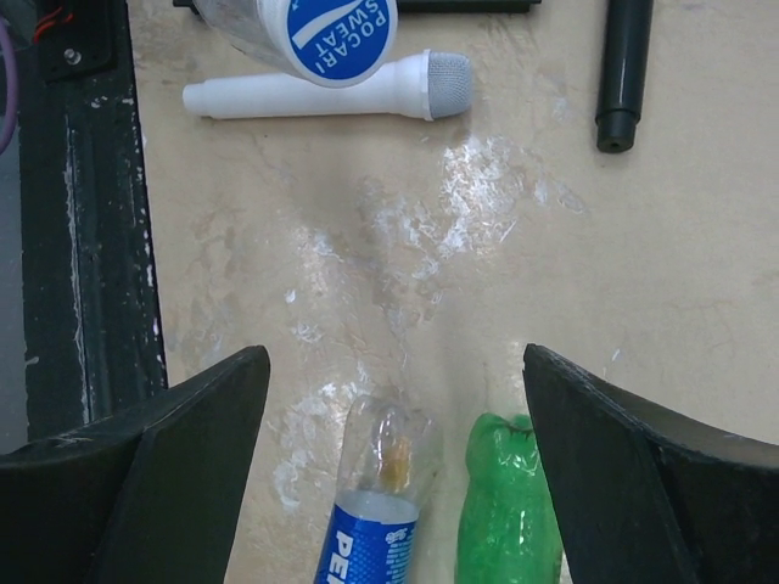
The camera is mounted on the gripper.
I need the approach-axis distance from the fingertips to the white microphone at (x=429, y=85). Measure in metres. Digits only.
0.251
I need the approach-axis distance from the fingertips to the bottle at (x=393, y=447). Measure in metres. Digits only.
0.031
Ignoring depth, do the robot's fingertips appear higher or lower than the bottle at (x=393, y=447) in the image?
higher
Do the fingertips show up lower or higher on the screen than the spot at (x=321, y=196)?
lower
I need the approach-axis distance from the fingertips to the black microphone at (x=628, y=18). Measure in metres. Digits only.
0.294
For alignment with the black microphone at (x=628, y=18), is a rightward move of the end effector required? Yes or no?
yes
